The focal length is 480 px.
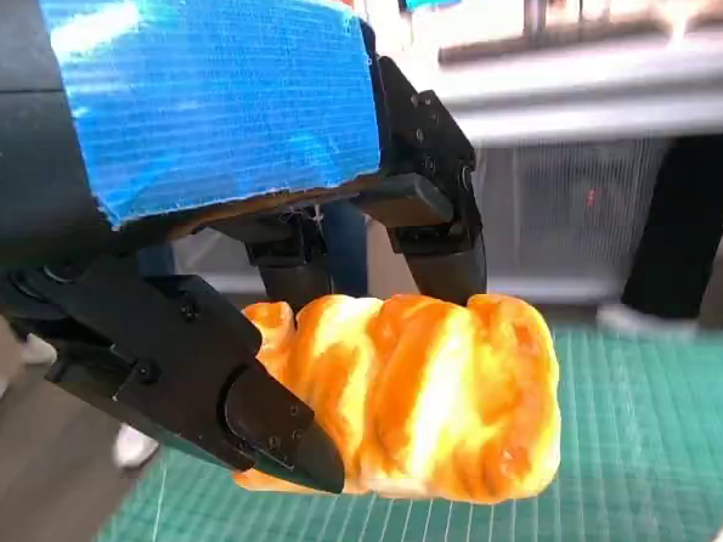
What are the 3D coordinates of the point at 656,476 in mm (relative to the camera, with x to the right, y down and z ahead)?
(143, 100, 226)

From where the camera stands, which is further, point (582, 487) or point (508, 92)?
point (508, 92)

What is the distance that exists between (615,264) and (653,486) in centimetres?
113.1

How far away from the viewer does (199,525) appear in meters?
0.243

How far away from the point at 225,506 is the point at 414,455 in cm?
17.7

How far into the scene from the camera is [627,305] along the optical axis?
1.237 metres

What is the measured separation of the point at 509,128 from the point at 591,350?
2.014ft

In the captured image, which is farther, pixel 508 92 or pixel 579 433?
pixel 508 92

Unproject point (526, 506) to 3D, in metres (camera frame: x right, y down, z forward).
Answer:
(0.079, 0.112, 0.225)

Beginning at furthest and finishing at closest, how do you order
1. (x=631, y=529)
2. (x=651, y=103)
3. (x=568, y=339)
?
(x=651, y=103), (x=568, y=339), (x=631, y=529)

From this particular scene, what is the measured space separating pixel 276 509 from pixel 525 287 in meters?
1.224

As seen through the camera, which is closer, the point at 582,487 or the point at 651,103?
the point at 582,487

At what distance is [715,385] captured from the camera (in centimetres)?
26.6

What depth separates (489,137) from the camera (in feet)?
2.804

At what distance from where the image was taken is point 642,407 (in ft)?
0.859

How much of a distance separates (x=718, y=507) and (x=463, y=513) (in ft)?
0.372

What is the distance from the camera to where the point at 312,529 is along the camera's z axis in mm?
233

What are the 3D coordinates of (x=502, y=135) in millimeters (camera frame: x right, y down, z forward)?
(251, -241, 840)

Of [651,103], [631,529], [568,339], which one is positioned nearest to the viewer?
[631,529]

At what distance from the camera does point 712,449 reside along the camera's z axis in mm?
234

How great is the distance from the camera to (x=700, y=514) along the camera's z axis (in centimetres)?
20.9

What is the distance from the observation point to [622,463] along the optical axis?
0.235 m

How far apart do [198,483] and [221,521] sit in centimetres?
3.1
